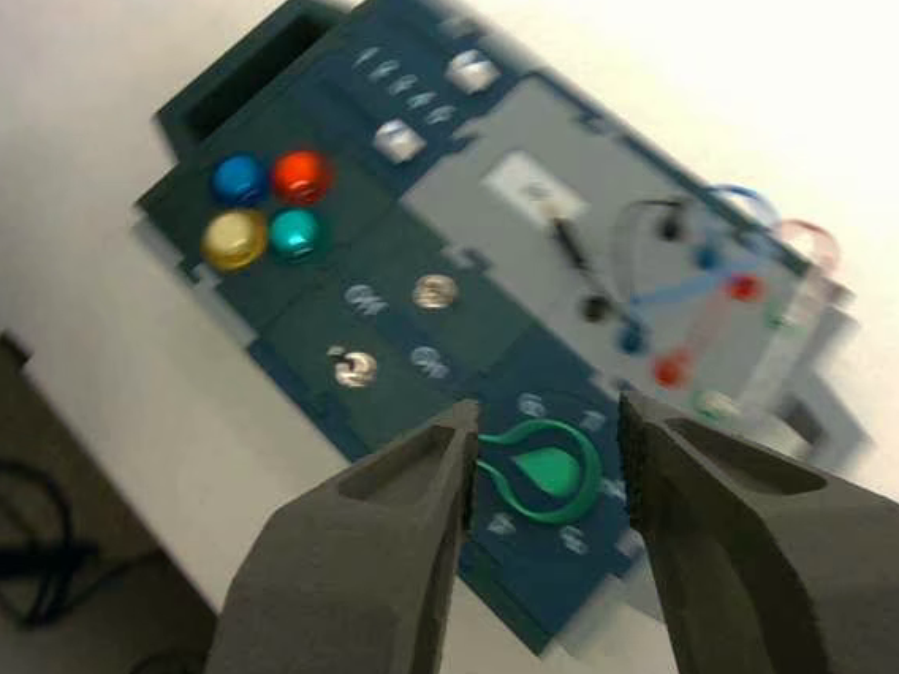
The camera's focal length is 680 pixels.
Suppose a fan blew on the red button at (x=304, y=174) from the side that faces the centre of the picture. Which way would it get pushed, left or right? Left.
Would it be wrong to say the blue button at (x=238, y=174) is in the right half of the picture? Yes.
